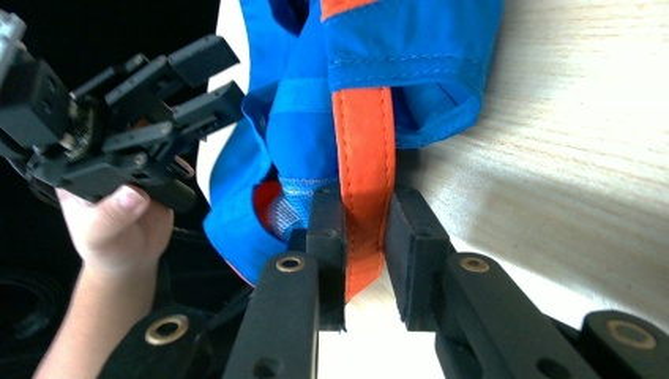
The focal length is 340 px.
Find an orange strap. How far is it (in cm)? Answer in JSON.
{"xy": [363, 142], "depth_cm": 9.0}
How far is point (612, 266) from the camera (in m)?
0.079
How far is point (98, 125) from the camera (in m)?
0.215
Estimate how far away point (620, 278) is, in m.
0.078
